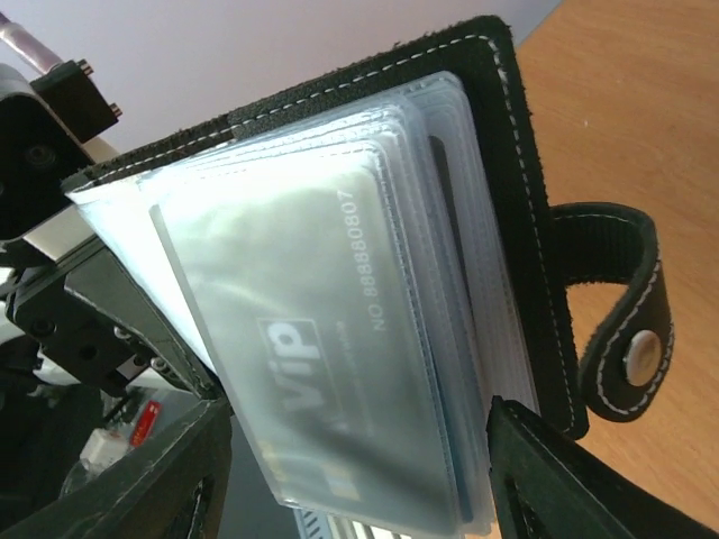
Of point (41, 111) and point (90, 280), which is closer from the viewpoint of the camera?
point (41, 111)

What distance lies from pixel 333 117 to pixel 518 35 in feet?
2.55

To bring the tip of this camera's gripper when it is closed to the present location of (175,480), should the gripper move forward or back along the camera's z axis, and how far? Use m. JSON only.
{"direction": "back", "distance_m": 0.027}

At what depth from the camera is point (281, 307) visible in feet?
0.30

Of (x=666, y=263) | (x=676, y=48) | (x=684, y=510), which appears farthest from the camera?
(x=676, y=48)

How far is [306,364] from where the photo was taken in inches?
3.79

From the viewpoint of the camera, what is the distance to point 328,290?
0.280ft

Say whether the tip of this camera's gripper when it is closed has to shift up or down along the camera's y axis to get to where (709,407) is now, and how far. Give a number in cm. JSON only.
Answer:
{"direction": "down", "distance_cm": 7.3}

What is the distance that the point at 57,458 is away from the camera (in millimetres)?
3032

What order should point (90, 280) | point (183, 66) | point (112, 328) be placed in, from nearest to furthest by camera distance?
1. point (90, 280)
2. point (112, 328)
3. point (183, 66)

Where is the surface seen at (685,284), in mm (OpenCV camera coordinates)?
(285, 16, 378)

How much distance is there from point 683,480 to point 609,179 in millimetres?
290

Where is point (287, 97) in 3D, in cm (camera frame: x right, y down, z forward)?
(-1.3, -3.1, 8.1)

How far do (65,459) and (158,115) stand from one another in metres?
3.29

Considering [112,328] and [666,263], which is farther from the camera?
[666,263]

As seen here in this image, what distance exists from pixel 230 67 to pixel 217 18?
2.39 inches

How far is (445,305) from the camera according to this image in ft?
0.27

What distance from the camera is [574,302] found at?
432 mm

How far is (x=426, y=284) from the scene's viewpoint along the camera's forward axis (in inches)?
3.18

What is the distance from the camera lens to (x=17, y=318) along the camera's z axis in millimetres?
158

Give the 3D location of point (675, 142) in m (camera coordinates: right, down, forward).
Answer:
(0.321, -0.125, 0.439)

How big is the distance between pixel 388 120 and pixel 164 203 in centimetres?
5.1

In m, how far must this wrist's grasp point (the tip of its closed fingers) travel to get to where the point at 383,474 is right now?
0.02

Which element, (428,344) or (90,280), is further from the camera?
(90,280)

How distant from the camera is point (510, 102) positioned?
81 millimetres

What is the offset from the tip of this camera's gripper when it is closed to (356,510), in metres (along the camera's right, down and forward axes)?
(-0.001, 0.028, 0.015)

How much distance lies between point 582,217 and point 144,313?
131 millimetres
